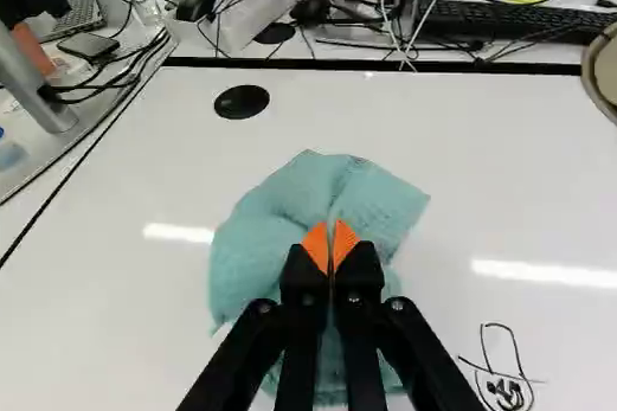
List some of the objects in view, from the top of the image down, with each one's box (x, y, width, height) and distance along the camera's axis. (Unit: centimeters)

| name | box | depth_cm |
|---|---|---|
| smartphone | [57, 33, 63, 27] | 62.4 |
| black computer mouse | [214, 85, 56, 35] | 44.3 |

